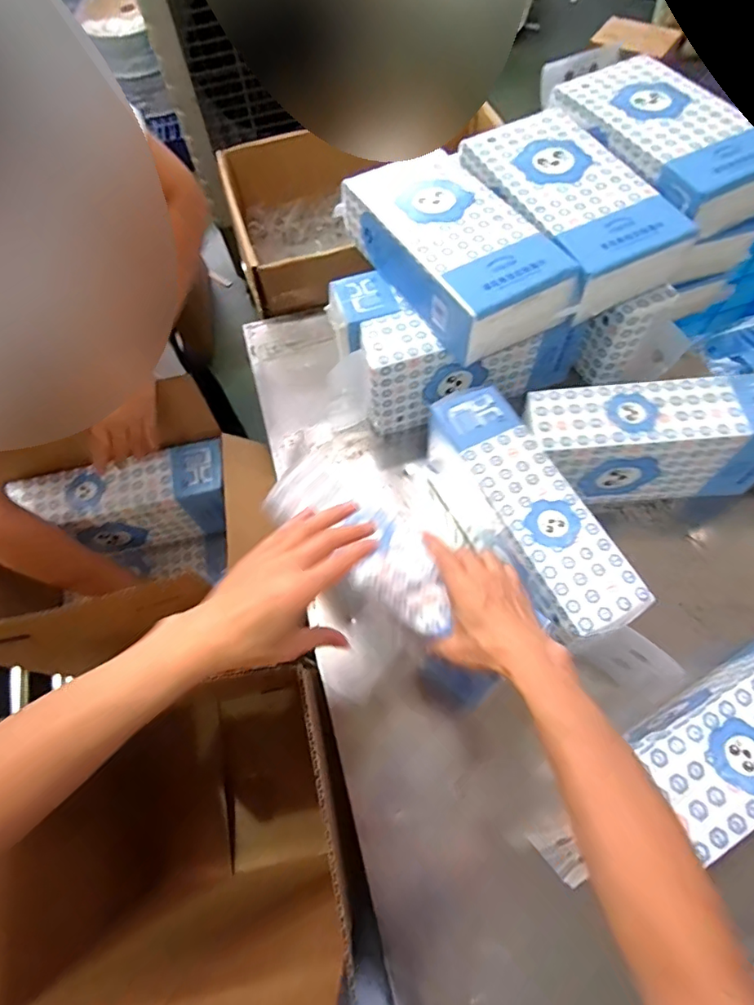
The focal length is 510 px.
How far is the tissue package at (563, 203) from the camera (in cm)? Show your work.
Opposite edges: (520, 119), (645, 293)
Real size: about 30.6 cm
Size in pixels = sqrt((645 - 520)^2 + (293 - 119)^2) = 214 px
Depth = focal length * real size / size in pixels = 510 * 30.6 / 214 = 72.9 cm
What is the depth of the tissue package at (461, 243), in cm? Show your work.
Opposite edges: (386, 164), (536, 335)
Real size: about 31.3 cm
Size in pixels = sqrt((536 - 386)^2 + (335 - 164)^2) = 227 px
Depth = focal length * real size / size in pixels = 510 * 31.3 / 227 = 70.3 cm
